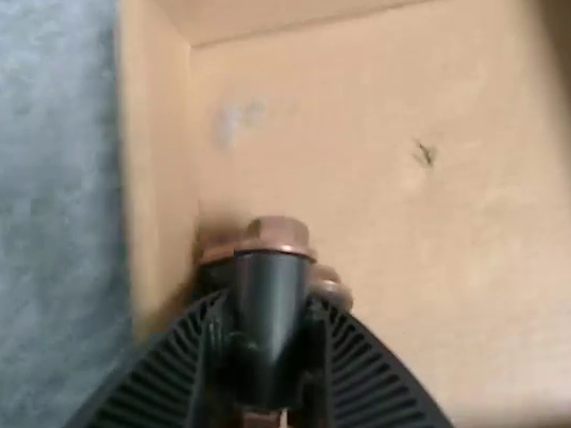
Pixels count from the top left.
* **the spot at pixel 398,327 z distance from camera:** 14.9 cm
* **the spot at pixel 278,123 z distance from camera:** 17.0 cm
* **the spot at pixel 552,368 z distance from camera:** 14.1 cm
* **the spot at pixel 532,114 z distance from camera:** 16.1 cm
